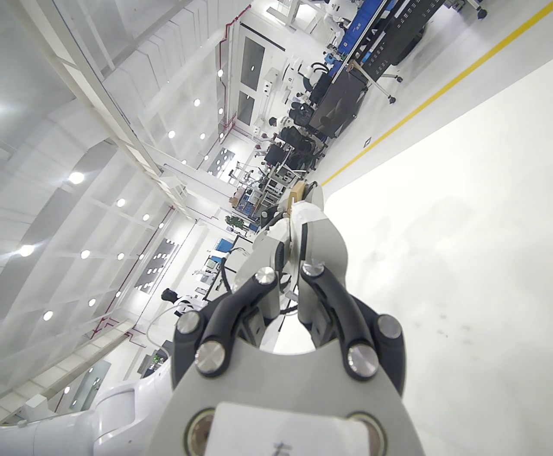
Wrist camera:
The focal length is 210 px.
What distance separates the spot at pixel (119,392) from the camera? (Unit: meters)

around 0.345 meters

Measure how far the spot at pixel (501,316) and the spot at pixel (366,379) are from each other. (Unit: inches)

around 9.1 inches

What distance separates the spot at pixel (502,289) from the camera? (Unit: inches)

around 7.6 inches

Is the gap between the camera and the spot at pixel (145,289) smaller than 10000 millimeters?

yes

